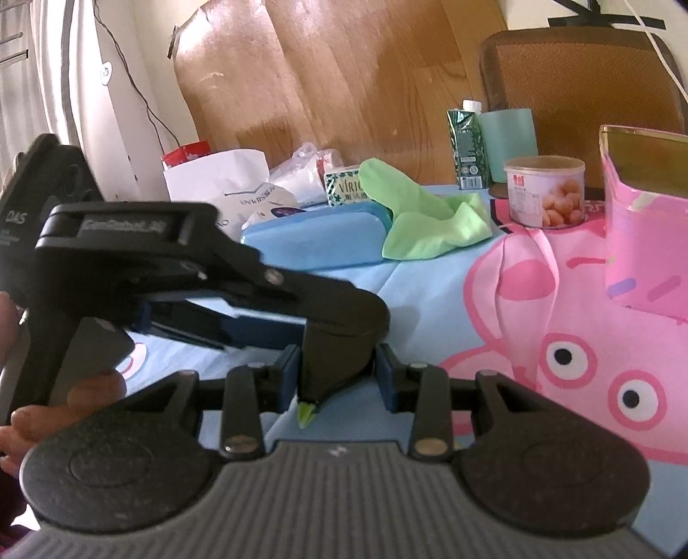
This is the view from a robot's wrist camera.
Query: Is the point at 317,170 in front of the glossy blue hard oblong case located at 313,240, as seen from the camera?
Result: No
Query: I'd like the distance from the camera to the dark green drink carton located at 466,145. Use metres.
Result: 0.402 m
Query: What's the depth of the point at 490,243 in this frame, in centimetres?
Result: 23.8 cm
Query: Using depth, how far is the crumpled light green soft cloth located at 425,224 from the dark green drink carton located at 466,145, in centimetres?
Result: 23.4 cm
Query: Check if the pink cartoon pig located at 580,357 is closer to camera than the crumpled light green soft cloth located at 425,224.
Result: Yes
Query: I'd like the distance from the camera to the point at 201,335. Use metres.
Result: 0.173 m
